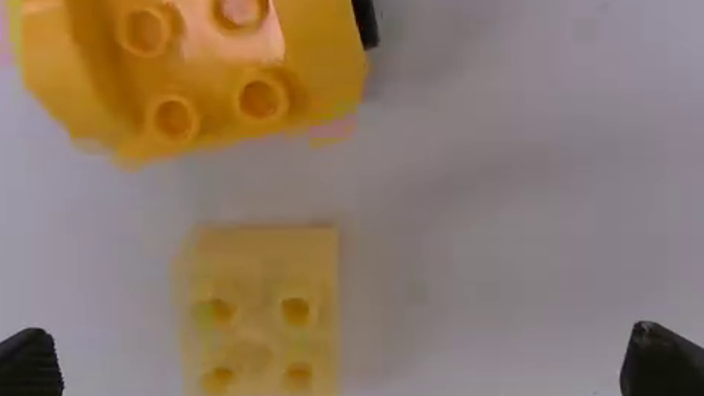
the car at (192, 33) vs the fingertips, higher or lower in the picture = Higher.
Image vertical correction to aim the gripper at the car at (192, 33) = Up.
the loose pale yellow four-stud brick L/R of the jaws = Left.
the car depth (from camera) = 0.100 metres.
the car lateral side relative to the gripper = Left.
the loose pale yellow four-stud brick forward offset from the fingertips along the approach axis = 0.023 metres.
